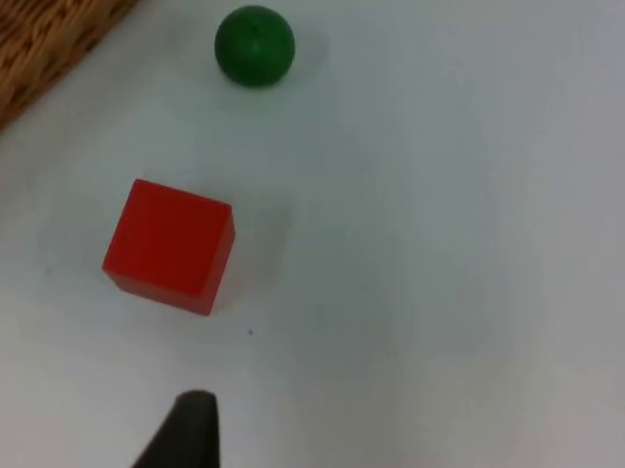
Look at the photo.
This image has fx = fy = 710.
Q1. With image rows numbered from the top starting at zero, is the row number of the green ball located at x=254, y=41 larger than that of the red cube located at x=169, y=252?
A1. no

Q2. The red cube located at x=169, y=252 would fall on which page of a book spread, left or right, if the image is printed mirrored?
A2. right

